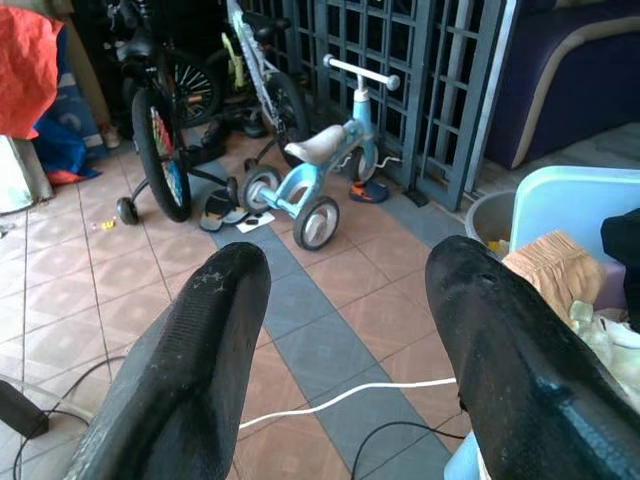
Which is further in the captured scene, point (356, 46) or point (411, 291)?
point (356, 46)

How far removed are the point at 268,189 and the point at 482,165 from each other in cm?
81.5

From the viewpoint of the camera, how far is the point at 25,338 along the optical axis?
1.052 metres

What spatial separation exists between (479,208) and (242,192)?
735 millimetres

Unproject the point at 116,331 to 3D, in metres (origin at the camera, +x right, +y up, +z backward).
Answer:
(-0.550, -0.243, -1.062)

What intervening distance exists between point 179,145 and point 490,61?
0.966 metres

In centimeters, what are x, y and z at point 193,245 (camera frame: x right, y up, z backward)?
(-41.9, -1.8, -129.4)

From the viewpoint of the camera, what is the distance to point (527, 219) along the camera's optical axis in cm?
43.1

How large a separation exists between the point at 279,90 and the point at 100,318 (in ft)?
3.084

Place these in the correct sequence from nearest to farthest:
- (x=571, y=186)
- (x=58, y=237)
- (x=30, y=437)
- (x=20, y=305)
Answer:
(x=571, y=186), (x=30, y=437), (x=20, y=305), (x=58, y=237)

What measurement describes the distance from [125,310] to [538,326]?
1.215m

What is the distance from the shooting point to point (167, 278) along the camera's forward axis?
1.194 m

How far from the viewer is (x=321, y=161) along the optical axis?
4.090 ft

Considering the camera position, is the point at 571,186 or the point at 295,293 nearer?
the point at 571,186

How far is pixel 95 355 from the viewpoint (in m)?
1.011

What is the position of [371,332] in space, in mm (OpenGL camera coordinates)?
(121, -236, -1028)

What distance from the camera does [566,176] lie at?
16.08 inches

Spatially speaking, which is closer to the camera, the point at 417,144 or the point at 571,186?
the point at 571,186

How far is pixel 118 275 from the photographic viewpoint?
47.52 inches

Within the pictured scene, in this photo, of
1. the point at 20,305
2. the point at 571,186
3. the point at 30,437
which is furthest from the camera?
the point at 20,305

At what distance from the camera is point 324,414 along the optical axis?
888 millimetres

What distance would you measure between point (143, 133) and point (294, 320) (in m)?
0.660

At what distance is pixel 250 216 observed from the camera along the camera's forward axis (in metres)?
1.380
